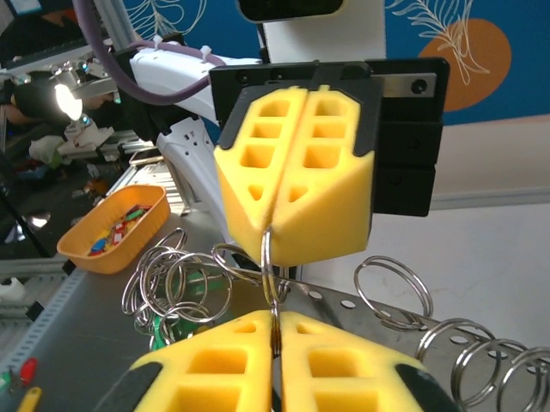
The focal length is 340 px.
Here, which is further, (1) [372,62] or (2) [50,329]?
(2) [50,329]

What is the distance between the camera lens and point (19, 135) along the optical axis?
3.35m

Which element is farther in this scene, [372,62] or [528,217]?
[528,217]

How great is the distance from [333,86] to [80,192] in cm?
309.3

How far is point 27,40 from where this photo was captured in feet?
2.22

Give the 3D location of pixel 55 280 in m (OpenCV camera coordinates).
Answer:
(-0.469, 0.160, 0.720)

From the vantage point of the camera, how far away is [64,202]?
2680 mm

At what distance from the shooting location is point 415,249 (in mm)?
599

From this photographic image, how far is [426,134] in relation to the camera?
0.455 feet

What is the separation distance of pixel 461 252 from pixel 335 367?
23.19 inches

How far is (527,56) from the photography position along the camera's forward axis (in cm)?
57.0

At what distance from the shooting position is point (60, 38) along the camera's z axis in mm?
707

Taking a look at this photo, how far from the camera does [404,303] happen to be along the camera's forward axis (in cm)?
51.8

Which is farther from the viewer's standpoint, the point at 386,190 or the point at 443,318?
the point at 443,318

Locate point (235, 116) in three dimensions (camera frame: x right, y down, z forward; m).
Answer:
(-0.013, -0.031, 0.117)

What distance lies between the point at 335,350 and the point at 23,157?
12.996 ft

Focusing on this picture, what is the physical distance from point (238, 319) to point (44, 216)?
3.04 m

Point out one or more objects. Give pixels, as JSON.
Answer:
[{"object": "keyring", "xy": [267, 257]}, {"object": "perforated metal strip", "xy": [378, 305]}, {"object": "green tag", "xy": [180, 326]}]
